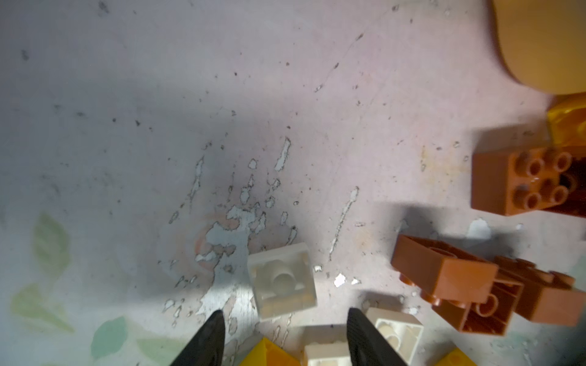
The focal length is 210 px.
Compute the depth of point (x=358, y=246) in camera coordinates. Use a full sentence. Point (x=358, y=246) lies at roughly 121 mm from the camera.
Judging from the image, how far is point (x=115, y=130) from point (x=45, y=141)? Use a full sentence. The vector from point (x=115, y=130) to point (x=45, y=141) has a length of 28 mm.
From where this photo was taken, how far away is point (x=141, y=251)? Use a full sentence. In camera coordinates, point (x=141, y=251) has a depth of 103 mm.
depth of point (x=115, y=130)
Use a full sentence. Relative to the camera, point (x=115, y=130) sits at a depth of 93 mm.
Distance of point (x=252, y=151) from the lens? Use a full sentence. From where the picture was taken, point (x=252, y=151) is about 103 mm away.
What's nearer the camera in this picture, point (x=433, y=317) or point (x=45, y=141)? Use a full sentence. Weighing point (x=433, y=317) against point (x=45, y=141) for camera distance, the nearer is point (x=45, y=141).
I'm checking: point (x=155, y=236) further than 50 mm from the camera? Yes
